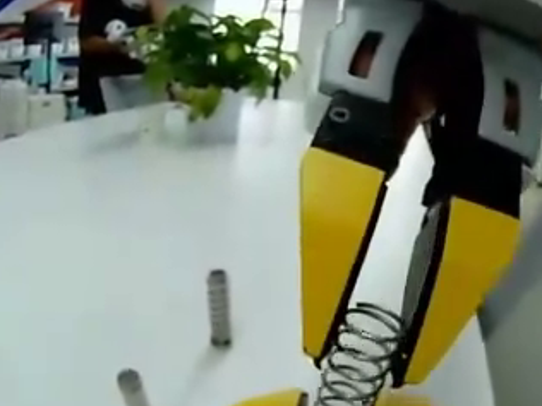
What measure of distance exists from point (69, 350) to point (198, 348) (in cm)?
9.8

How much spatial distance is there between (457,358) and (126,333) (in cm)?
24.4

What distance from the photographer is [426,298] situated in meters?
0.073

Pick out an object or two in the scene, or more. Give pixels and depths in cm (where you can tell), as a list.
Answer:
- upright grey metal pin (216,307): 22.5 cm
- potted plant (203,55): 77.1 cm
- silver coil spring (352,381)

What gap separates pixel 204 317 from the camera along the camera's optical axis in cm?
26.8

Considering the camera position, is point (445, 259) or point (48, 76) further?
point (48, 76)

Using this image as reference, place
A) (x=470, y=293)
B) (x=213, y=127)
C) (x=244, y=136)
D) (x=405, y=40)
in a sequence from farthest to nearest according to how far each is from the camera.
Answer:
(x=244, y=136)
(x=213, y=127)
(x=405, y=40)
(x=470, y=293)

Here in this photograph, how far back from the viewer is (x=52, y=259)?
32.9 centimetres

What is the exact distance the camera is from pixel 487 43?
106 mm

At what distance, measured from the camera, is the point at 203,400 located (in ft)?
0.631

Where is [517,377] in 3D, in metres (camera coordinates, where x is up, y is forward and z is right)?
(-0.154, 0.235, 0.208)

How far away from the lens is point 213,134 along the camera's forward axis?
82.4 centimetres

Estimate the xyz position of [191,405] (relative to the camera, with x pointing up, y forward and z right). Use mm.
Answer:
(-117, 188, -52)

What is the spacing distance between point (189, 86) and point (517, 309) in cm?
74.6

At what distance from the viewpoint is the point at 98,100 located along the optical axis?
133.4cm

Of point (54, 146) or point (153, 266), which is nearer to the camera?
point (153, 266)

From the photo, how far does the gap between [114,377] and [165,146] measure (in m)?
0.672

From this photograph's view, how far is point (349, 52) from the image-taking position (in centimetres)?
10.6
